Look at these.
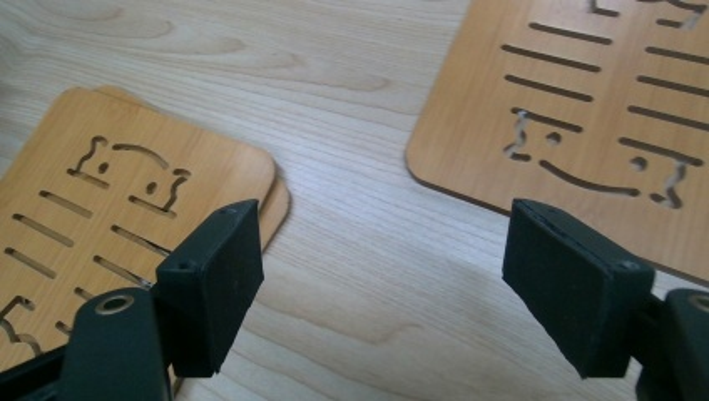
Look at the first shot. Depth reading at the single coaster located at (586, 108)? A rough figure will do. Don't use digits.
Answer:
six inches
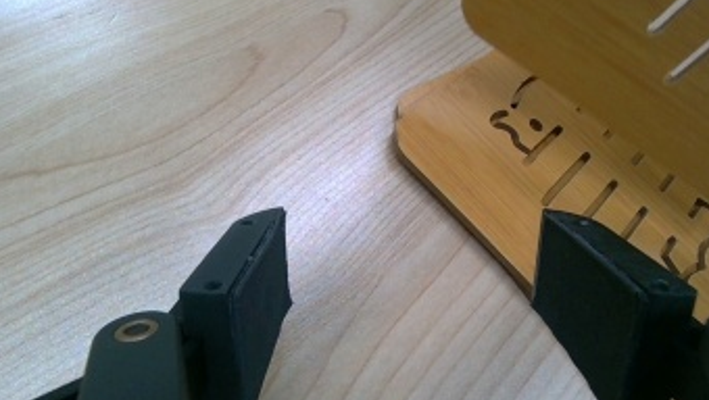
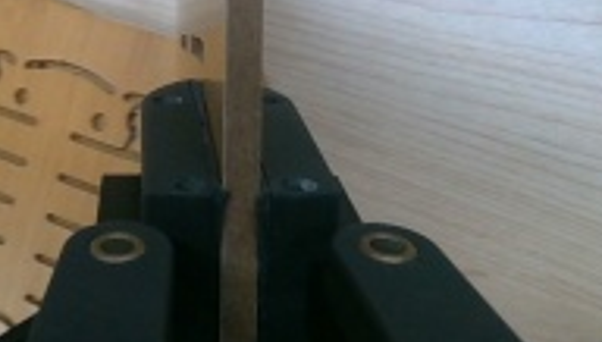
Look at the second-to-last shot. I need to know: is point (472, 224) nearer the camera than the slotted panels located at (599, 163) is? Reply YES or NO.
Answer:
YES
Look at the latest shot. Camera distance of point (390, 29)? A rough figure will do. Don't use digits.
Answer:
nine inches
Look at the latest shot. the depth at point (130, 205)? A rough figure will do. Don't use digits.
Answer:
four inches
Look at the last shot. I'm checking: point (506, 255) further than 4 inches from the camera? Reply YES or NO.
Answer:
YES
